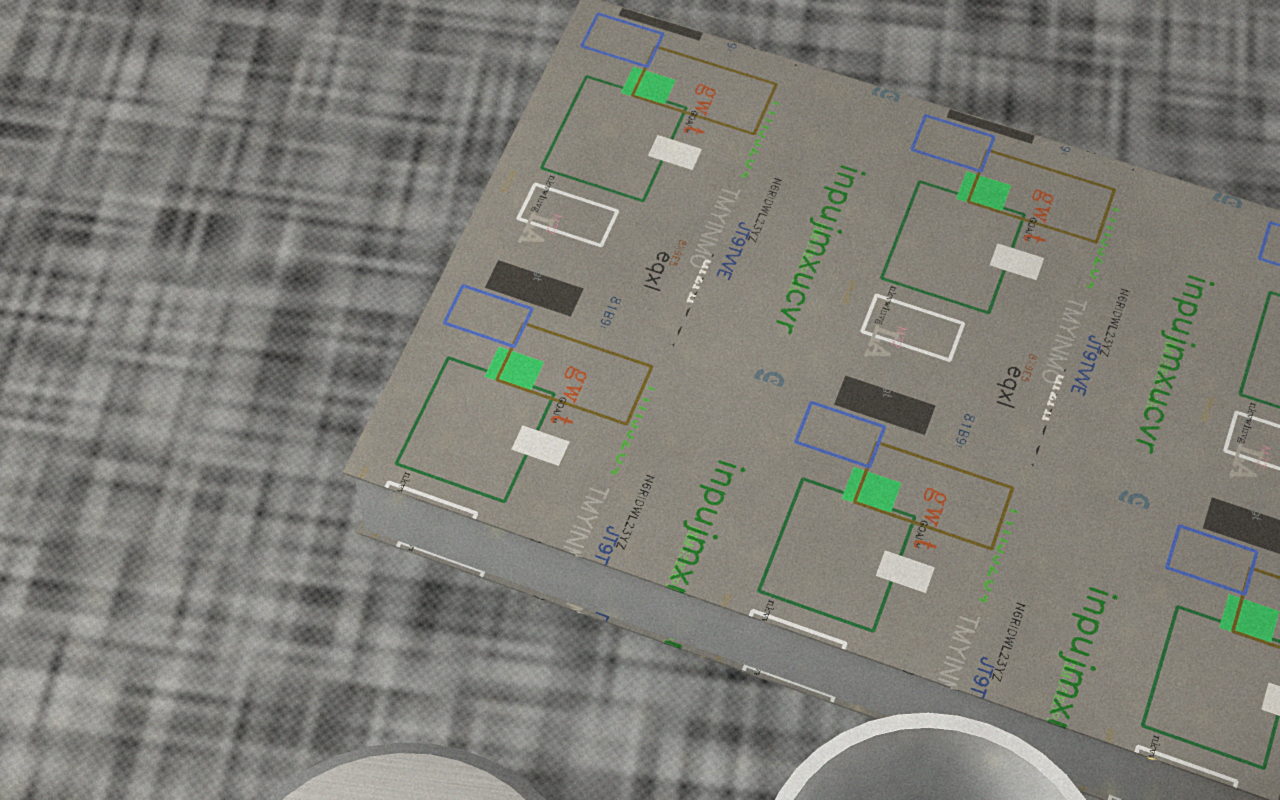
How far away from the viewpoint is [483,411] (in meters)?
0.555

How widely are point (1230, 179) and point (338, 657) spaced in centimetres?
27.4

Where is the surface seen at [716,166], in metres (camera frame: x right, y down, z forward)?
(0.020, -0.060, 0.590)

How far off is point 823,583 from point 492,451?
3.33 inches

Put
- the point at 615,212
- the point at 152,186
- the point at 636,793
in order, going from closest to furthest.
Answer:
the point at 636,793, the point at 615,212, the point at 152,186

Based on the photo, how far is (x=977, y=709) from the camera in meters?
0.530

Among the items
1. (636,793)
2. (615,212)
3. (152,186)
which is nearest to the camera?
(636,793)

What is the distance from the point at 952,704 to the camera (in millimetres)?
533

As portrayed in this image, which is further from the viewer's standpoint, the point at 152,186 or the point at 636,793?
the point at 152,186

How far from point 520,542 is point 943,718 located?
0.471 feet

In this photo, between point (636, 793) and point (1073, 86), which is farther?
point (1073, 86)

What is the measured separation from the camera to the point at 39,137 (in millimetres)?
634

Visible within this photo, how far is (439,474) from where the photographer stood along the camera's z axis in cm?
54.7

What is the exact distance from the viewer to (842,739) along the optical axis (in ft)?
1.417

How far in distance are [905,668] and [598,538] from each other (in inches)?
3.03

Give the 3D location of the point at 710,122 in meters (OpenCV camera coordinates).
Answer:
(0.018, -0.072, 0.597)

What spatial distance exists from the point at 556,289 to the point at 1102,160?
5.70 inches

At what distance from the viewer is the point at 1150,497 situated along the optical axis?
54.5 centimetres

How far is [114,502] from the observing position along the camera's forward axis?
58.0 cm

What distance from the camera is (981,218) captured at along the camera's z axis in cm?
58.3

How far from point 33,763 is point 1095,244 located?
0.946 ft

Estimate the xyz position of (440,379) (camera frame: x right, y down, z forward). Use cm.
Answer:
(-4.8, -0.5, 55.9)
